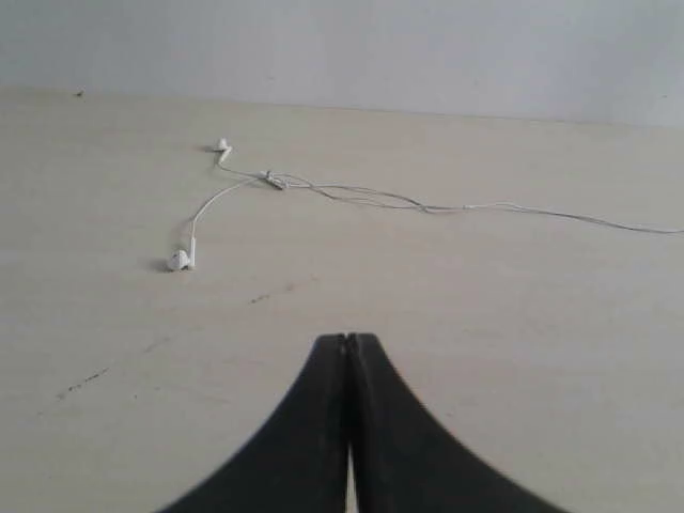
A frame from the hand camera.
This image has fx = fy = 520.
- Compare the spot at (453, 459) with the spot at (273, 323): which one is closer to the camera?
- the spot at (453, 459)
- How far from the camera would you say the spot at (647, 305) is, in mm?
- 408 millimeters
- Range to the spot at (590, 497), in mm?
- 280 millimeters
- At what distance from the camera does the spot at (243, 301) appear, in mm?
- 378 millimeters
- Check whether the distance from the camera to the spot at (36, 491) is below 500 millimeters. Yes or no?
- yes
